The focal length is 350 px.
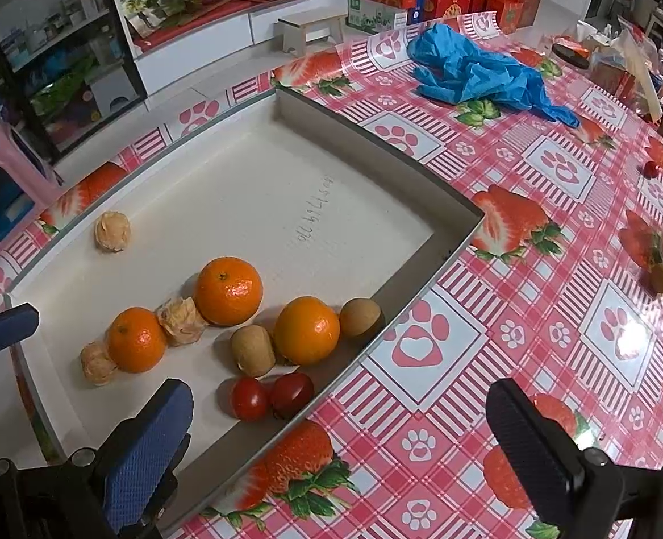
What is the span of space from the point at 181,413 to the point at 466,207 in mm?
199

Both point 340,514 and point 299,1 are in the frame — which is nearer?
point 340,514

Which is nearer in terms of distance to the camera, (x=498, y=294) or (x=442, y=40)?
(x=498, y=294)

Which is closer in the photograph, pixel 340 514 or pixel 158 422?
pixel 158 422

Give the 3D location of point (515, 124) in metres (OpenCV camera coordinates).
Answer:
(0.195, -0.157, 0.314)

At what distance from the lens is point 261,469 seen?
16.4 centimetres

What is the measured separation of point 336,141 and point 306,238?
3.60 inches

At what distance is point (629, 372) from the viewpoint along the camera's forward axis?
0.181m

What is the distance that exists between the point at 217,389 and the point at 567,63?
2.737 ft

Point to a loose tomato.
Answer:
(651,169)

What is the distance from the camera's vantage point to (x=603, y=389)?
0.582 ft

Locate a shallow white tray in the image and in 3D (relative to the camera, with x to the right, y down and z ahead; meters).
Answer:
[256,168], at (-0.060, -0.081, 0.267)

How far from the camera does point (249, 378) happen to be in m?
0.173

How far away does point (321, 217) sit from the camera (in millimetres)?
240

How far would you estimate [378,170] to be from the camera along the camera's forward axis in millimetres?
254

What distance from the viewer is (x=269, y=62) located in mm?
1392

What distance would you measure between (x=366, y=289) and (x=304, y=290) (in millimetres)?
38

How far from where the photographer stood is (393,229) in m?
0.236

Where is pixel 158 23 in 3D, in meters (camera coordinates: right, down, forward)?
(-0.742, -1.061, 1.084)
